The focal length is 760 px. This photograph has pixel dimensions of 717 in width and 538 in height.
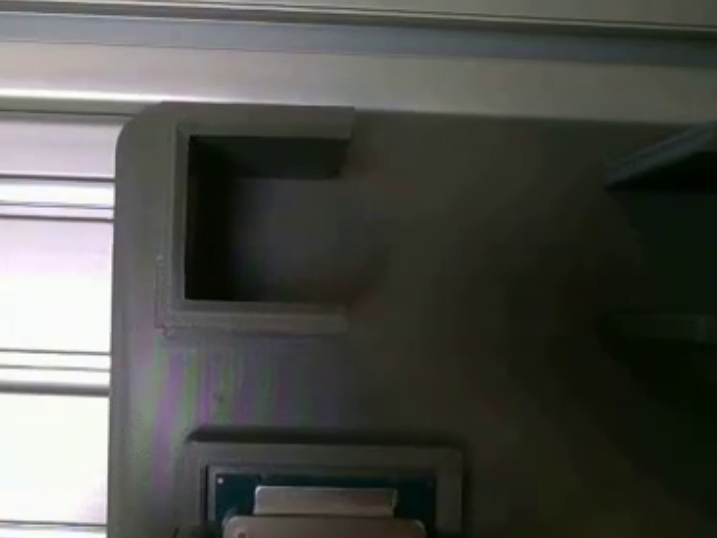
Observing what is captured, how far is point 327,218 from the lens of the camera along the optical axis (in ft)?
0.554

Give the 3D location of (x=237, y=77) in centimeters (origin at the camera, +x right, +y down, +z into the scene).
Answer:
(-2.8, -4.3, 17.4)

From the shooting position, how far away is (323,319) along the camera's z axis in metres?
0.129

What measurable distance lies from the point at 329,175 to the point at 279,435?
0.187 feet

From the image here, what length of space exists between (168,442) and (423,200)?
0.253ft

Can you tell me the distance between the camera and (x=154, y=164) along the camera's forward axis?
0.541 feet

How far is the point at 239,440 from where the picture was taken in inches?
6.25

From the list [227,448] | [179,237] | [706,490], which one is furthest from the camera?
[706,490]

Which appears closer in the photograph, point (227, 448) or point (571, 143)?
point (227, 448)

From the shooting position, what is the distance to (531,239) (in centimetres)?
17.5

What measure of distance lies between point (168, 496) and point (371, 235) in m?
0.073

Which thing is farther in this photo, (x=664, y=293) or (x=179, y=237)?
(x=664, y=293)

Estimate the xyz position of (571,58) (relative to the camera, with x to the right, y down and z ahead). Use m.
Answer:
(0.048, -0.047, 0.186)

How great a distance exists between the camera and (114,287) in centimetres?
16.2

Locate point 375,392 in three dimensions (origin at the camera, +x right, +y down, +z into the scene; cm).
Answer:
(0.4, 2.7, 16.7)

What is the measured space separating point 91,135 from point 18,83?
0.066ft

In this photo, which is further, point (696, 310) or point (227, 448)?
point (696, 310)

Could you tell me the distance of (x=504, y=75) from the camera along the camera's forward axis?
18.1 centimetres

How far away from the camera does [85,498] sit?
6.45 inches

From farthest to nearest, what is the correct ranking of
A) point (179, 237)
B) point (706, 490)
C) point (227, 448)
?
point (706, 490) > point (227, 448) > point (179, 237)

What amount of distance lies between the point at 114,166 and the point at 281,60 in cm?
4.4

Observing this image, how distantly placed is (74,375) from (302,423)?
0.054m

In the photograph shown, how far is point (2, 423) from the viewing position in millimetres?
163
